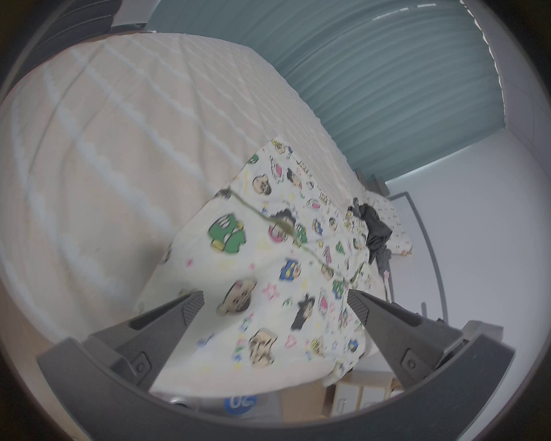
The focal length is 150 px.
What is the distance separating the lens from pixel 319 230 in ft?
1.189

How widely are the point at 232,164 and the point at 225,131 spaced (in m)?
0.076

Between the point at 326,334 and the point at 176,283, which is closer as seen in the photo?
the point at 176,283

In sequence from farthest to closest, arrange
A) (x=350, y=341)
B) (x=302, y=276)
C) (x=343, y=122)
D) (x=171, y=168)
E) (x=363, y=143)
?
(x=363, y=143) → (x=343, y=122) → (x=350, y=341) → (x=302, y=276) → (x=171, y=168)

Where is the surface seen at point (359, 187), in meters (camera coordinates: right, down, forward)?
(0.751, -0.294, 1.194)

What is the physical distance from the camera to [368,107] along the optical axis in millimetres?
1040

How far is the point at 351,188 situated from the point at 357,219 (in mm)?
354

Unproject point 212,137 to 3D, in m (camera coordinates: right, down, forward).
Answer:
(-0.099, -0.133, 0.209)

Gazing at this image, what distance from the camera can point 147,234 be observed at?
0.368 feet

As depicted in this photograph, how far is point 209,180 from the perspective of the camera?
0.182 m

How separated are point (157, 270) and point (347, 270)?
45.2cm

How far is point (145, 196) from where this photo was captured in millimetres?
118

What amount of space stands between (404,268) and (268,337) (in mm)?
1436

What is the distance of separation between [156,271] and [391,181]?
2.295 m

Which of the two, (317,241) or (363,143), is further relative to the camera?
(363,143)

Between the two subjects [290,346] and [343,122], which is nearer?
[290,346]

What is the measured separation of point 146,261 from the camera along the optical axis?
0.342 feet

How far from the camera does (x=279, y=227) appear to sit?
0.230 m

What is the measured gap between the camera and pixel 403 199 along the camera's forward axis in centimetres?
138.1

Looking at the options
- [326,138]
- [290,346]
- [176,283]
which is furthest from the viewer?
[326,138]

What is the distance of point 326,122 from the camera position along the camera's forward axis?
1271 mm

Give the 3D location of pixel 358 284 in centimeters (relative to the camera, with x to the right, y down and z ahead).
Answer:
(29.0, 22.3, 44.8)

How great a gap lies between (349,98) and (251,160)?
1470 mm
